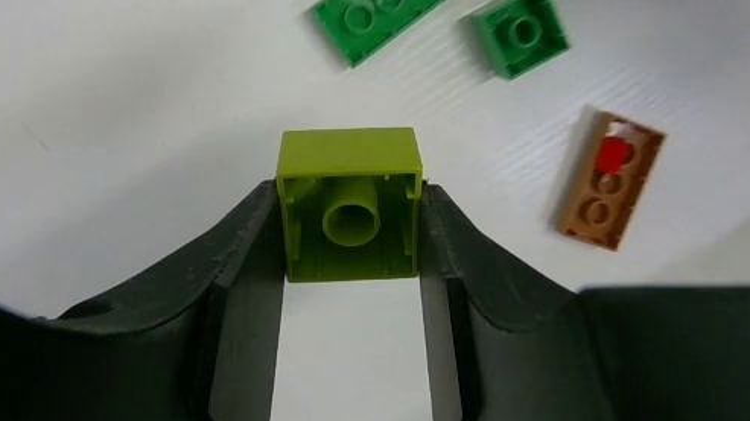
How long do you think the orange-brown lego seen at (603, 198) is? That's around 0.064 meters.
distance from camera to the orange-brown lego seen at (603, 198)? Approximately 0.295 meters.
